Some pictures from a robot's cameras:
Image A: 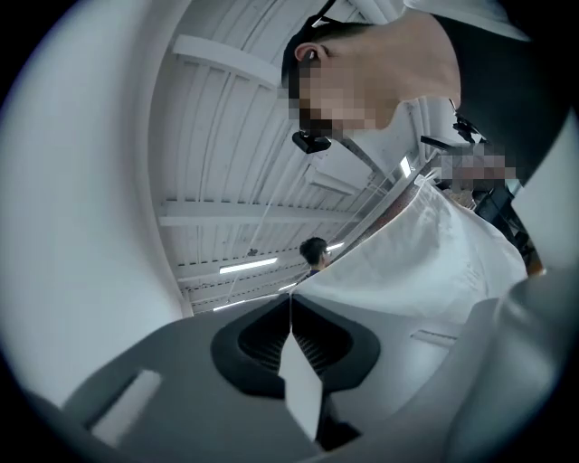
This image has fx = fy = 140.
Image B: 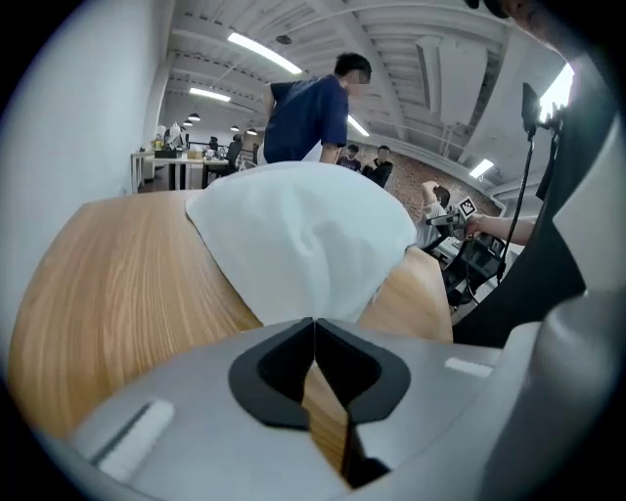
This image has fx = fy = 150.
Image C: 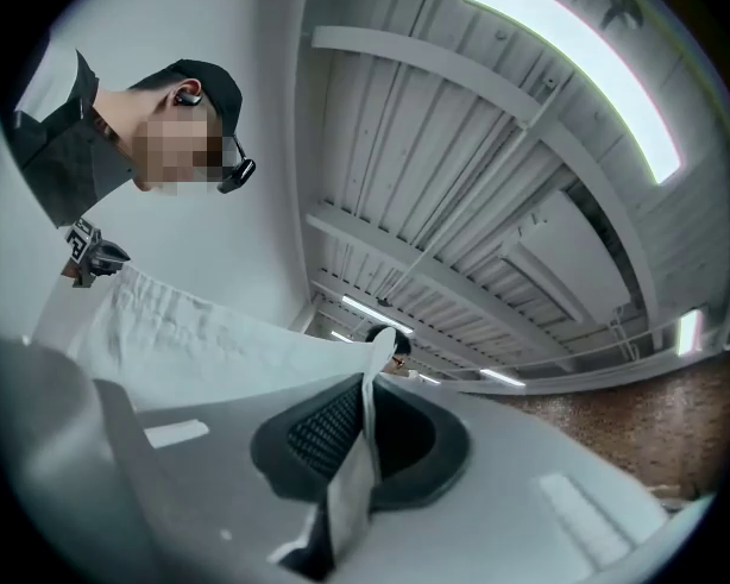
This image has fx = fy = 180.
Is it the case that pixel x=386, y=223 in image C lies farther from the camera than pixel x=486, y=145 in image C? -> yep
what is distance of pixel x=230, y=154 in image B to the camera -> The camera is separated from pixel x=230, y=154 in image B by 2.71 metres.
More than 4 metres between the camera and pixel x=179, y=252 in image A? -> nope
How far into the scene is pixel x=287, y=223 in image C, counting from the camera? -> Seen from the camera, pixel x=287, y=223 in image C lies at a depth of 2.03 metres.
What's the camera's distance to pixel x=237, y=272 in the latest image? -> From the lens, pixel x=237, y=272 in the latest image is about 1.62 metres away.
